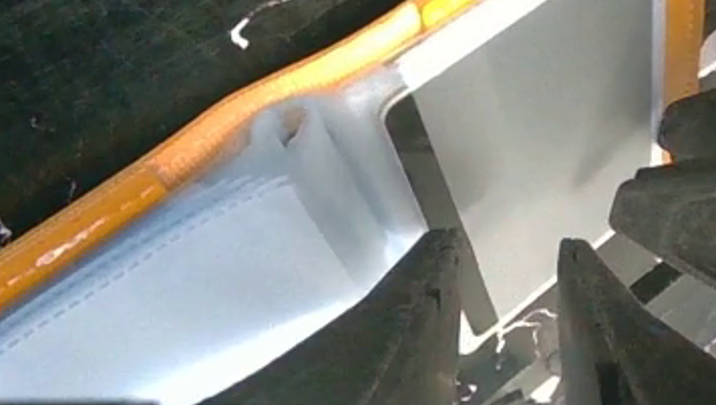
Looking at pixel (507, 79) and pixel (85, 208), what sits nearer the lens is pixel (85, 208).
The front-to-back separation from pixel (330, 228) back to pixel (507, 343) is 9.2 cm.
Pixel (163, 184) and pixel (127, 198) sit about 0.5 cm from each other.
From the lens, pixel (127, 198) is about 12.3 cm away.
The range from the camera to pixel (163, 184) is 12.4 cm.
